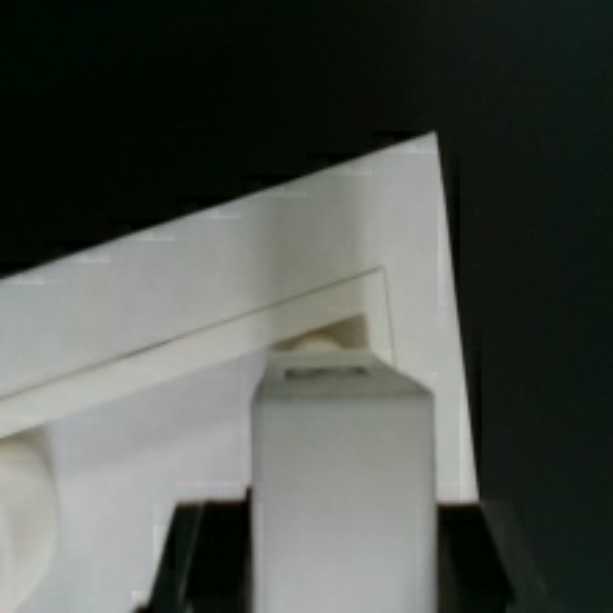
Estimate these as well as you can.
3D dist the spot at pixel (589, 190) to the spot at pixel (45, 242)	8.0 in.
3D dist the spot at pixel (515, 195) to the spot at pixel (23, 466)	7.3 in.
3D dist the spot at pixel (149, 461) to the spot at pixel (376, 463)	4.6 in.
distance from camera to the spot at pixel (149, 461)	6.4 in.
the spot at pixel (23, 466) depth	6.0 in.
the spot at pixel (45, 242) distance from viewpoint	6.3 in.
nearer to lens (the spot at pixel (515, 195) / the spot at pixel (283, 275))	The spot at pixel (283, 275).
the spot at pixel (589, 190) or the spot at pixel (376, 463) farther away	The spot at pixel (589, 190).
